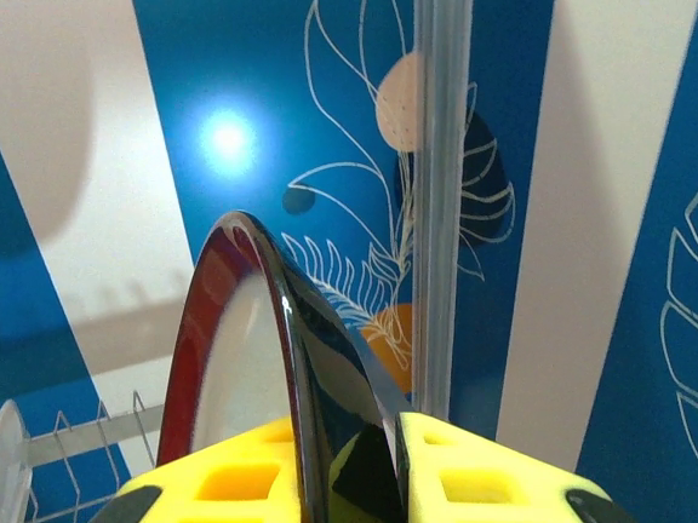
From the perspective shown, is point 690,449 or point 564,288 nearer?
point 690,449

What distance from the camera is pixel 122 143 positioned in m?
0.411

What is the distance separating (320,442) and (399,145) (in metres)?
0.476

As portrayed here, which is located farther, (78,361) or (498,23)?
(78,361)

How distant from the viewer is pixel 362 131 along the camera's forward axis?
492 millimetres

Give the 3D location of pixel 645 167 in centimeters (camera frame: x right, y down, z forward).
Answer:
(20.3, -6.4, 32.1)

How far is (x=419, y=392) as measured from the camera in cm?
67.3

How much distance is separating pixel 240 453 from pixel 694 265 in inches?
13.24

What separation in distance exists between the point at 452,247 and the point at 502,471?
1.640 ft

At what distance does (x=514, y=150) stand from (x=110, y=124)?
1.160 ft

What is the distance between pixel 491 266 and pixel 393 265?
12.3 cm

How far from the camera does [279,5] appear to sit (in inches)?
16.27

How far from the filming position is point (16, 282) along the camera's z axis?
42.3 cm

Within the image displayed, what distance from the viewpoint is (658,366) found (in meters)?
0.343

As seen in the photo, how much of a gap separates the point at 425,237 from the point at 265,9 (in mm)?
288

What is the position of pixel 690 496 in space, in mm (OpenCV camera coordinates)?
(252, 174, 342)

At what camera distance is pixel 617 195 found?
34.6 cm

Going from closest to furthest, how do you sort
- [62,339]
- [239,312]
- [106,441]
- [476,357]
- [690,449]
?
1. [239,312]
2. [690,449]
3. [106,441]
4. [62,339]
5. [476,357]

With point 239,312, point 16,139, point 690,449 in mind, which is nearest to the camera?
point 239,312

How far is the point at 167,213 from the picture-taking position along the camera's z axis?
17.72 inches

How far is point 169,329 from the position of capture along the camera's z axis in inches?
19.65

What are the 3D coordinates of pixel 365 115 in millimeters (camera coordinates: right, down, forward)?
(17, -149, 486)
